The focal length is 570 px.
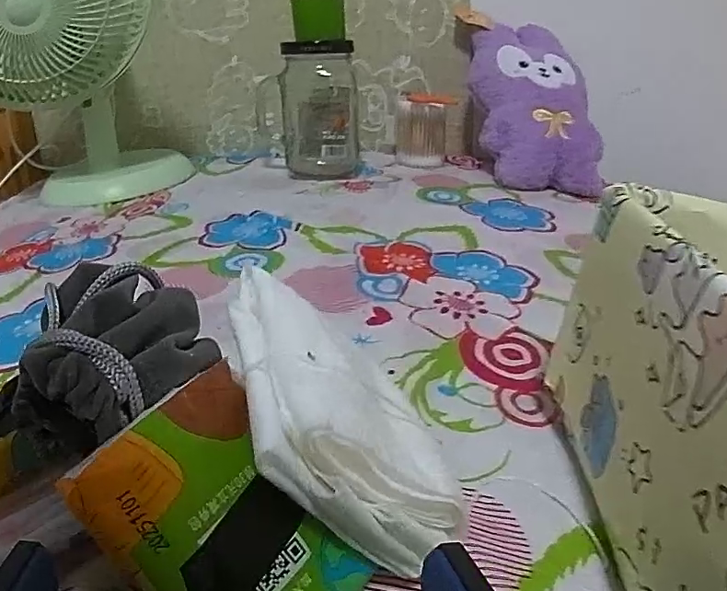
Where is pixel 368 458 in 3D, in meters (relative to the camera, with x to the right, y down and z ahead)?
(0.002, 0.040, 0.136)

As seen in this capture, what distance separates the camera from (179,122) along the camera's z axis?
677 millimetres

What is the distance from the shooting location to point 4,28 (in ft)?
1.29

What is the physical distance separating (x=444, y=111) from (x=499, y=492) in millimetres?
498

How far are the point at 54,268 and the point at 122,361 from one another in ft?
0.97

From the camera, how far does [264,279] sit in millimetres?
175

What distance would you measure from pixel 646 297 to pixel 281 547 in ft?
0.40

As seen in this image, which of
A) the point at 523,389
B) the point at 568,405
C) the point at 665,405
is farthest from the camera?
the point at 523,389

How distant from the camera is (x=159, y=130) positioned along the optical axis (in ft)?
2.23

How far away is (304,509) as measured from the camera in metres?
0.13

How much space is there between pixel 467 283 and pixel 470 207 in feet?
0.54

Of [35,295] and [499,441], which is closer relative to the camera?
[499,441]

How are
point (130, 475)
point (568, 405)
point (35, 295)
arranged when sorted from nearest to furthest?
point (130, 475), point (568, 405), point (35, 295)

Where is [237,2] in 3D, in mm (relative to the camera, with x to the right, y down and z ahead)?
(-130, -364, 617)

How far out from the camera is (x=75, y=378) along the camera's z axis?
5.06 inches

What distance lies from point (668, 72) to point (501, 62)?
0.929 ft

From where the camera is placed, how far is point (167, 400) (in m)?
0.12

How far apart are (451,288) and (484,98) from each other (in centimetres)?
34.3

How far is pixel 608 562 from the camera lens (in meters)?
0.16

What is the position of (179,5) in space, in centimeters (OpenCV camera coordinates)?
(-20.1, -36.9, 61.3)

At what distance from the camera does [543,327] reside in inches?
11.98

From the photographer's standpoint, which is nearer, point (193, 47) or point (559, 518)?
point (559, 518)

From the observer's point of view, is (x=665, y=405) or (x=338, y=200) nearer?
(x=665, y=405)
